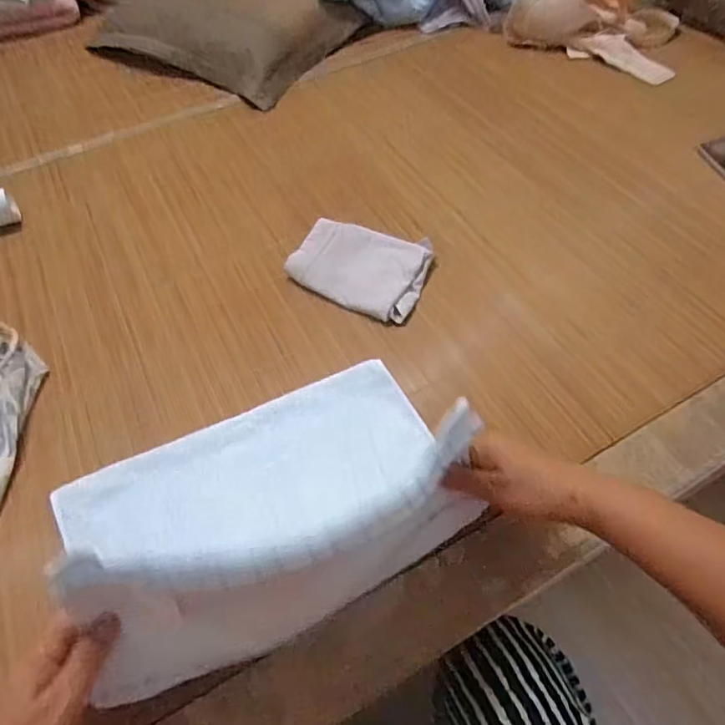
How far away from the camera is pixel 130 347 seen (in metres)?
0.642

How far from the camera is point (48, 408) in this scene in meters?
0.587

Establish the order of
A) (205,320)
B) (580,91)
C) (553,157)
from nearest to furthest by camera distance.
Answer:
(205,320)
(553,157)
(580,91)

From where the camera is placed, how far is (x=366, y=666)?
0.436m

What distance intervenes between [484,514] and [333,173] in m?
0.569

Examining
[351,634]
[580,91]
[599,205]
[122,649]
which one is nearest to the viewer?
[122,649]

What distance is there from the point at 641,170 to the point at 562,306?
12.75 inches

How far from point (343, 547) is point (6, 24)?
1.444 metres

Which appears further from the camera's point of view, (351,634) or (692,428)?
(692,428)

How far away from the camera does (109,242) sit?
0.758 m

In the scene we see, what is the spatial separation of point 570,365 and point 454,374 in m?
0.126

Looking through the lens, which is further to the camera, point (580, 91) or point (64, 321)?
point (580, 91)

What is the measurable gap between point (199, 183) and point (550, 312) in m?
0.553

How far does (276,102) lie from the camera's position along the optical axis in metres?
0.965

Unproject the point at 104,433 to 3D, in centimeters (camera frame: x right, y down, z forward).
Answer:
(-27.3, 7.5, 57.4)

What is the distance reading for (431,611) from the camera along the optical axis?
45.4 cm

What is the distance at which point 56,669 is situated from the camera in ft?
1.151

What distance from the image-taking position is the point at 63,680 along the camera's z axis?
347 millimetres

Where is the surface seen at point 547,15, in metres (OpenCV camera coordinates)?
(0.343, -0.642, 1.001)

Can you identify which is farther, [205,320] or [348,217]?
[348,217]

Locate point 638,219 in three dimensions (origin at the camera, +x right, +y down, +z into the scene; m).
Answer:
(0.368, -0.191, 0.721)

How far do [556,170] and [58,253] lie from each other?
733 mm

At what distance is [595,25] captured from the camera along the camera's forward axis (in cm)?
101.3
